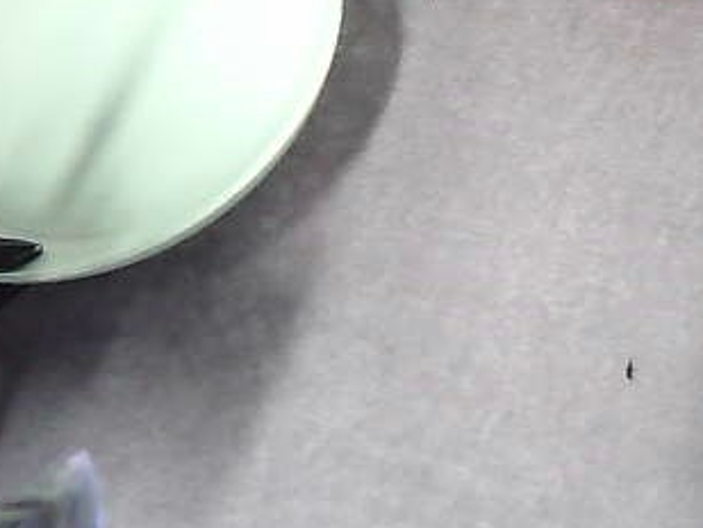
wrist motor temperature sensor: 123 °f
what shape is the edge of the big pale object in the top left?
its edge is a smooth curve, like part of a circle.
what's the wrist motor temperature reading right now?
the wrist motor is reading 123 °f.
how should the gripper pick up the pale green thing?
grip it gently by the rim and keep it level as you lift.
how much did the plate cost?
can't tell from the photo
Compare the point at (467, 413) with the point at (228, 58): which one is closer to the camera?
the point at (467, 413)
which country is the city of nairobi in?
kenya
